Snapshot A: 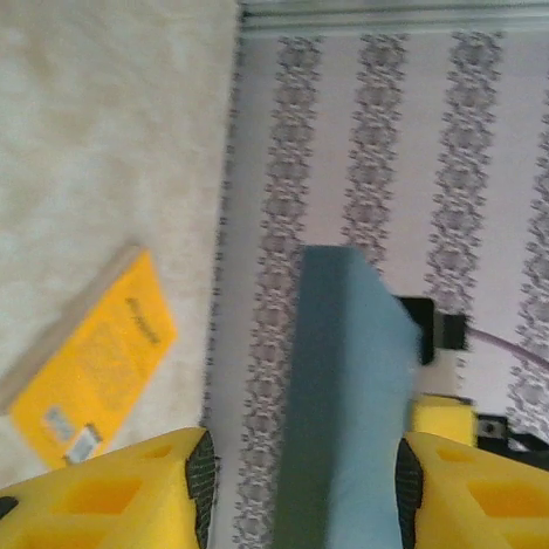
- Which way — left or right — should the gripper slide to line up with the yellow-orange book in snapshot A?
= left
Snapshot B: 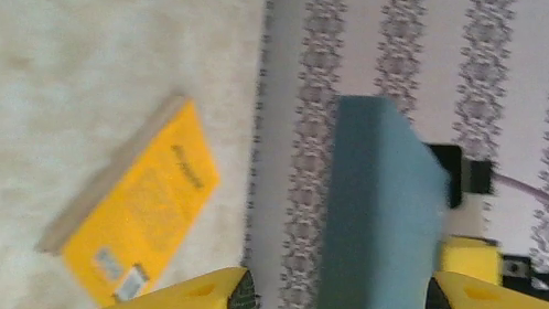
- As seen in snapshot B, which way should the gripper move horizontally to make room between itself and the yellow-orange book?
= right
